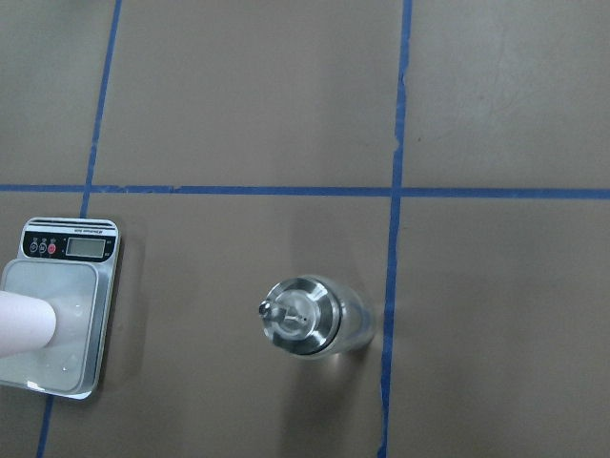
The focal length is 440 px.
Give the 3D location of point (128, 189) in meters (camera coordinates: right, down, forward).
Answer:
(-0.222, -0.048, 0.551)

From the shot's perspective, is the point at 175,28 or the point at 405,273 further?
the point at 175,28

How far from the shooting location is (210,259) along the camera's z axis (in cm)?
50.2

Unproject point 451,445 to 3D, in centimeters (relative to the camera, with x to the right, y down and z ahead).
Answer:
(13.2, 19.8, 40.0)

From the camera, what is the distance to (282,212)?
488 millimetres

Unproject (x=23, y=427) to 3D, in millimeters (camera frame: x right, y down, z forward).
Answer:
(-339, 240, 525)

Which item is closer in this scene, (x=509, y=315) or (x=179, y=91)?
(x=509, y=315)

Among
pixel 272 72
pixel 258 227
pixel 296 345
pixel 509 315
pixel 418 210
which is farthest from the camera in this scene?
pixel 272 72

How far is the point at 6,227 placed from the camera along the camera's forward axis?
1.946ft

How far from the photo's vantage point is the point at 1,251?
588mm

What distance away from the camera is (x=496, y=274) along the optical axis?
0.417 m

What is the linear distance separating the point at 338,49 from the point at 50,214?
42.3cm

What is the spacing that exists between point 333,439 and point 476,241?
237mm

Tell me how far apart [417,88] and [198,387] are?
40.0cm

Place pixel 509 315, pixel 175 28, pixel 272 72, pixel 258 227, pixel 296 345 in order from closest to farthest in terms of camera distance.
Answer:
pixel 296 345 → pixel 509 315 → pixel 258 227 → pixel 272 72 → pixel 175 28

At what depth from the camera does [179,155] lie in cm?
54.0

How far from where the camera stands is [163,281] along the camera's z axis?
0.513m

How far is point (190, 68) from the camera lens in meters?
0.560

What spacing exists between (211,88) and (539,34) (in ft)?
1.214

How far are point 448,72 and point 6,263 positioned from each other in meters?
0.598

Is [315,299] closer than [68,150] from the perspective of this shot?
Yes

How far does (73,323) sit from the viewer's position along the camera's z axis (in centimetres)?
49.5

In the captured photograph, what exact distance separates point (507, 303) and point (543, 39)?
270 mm
